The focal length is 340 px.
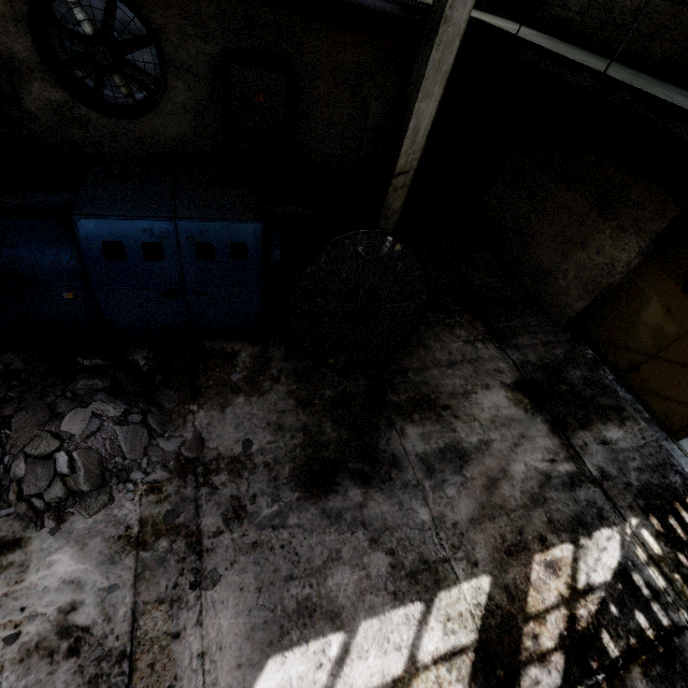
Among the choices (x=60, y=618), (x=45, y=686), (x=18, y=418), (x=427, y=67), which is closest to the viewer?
(x=45, y=686)

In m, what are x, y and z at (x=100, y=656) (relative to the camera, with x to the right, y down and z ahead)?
(-2.13, 2.73, 3.01)

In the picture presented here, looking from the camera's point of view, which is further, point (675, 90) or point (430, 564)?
point (675, 90)

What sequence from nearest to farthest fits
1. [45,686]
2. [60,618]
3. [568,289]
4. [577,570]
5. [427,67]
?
[45,686] < [60,618] < [577,570] < [427,67] < [568,289]

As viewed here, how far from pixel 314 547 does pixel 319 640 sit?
2.61 ft

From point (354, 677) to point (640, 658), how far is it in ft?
10.8

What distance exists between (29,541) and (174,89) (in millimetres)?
8479

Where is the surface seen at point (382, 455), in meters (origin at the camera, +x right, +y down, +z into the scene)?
(0.53, 1.54, 4.77)

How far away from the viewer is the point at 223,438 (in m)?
4.46

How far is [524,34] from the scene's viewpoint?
17.9 ft

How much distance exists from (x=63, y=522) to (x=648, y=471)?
8.05 m

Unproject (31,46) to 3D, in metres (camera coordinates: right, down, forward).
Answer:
(-5.79, -5.51, 6.38)

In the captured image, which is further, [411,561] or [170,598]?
[411,561]

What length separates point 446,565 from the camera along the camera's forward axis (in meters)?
4.04

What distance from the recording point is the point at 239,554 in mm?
3699

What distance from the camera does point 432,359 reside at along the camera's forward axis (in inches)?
242

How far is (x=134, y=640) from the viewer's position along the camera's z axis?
3.12 metres

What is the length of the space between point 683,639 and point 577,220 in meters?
6.74

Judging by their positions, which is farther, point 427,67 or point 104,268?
point 427,67

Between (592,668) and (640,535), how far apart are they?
1.99m

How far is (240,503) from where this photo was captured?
4016 mm

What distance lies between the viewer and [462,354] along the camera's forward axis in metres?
6.38

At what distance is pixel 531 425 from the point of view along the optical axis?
5.65 meters
